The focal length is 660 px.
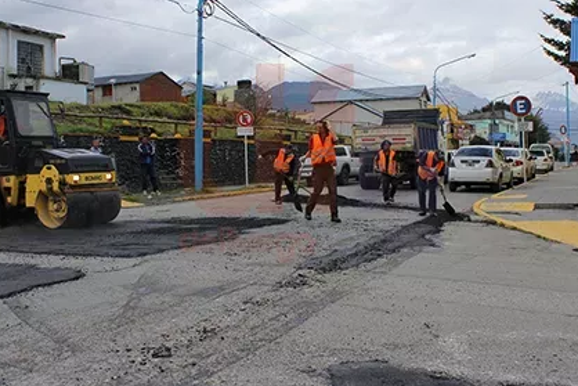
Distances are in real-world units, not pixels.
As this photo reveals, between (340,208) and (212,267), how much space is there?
790 cm

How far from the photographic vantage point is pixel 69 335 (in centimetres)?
558

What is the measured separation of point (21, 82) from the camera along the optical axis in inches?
1366

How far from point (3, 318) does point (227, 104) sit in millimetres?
40116

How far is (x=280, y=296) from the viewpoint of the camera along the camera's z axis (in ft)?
22.1

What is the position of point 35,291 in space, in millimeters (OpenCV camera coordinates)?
(-2669, 1029, 7101)

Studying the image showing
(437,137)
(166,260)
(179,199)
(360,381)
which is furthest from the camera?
(437,137)

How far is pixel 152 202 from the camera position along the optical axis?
1862 centimetres

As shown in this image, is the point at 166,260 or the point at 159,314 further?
the point at 166,260

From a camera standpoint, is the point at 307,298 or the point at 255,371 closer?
the point at 255,371

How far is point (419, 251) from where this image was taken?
32.1ft

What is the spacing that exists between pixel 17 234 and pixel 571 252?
9.10 m

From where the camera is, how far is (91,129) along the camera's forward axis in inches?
911

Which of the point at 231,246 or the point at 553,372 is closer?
the point at 553,372

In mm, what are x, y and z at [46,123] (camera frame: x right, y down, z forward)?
(-4574, -1309, 12568)

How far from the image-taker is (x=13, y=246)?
1010 centimetres

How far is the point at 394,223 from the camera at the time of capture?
1252 centimetres

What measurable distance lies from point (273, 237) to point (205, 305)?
4.32 meters

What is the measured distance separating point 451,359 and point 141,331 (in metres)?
2.55

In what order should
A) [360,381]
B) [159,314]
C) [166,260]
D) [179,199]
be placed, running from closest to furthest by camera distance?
[360,381]
[159,314]
[166,260]
[179,199]

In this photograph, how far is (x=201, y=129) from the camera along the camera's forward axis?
70.3 feet

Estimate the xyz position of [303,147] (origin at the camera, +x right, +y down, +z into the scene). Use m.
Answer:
(0.75, -2.36, 34.02)

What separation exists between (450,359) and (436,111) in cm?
2554
